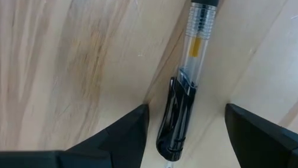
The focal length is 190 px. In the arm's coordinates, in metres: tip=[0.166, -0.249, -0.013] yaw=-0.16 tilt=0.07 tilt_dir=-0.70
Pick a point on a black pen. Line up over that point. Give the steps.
Black pen: pixel (186, 84)
Going straight down, the gripper lands at: (185, 113)
Gap right in the picture ≈ -0.002 m
Gap up in the picture ≈ 0.023 m
Picture right, in the arm's axes = (cos(yaw), sin(yaw)) = (cos(-0.16), sin(-0.16)) = (0.987, -0.159)
Picture up, in the arm's axes = (-sin(yaw), cos(yaw)) = (0.159, 0.987)
Move = gap right × picture right + gap up × picture up = -0.002 × (0.987, -0.159) + 0.023 × (0.159, 0.987) = (0.002, 0.023) m
Goal = tip + move = (0.166, -0.249) + (0.002, 0.023) = (0.168, -0.226) m
Distance to move = √(0.002² + 0.023²) = 0.023 m
Lined up already (within 0.02 m)? 0.023 ≥ 0.02, so no
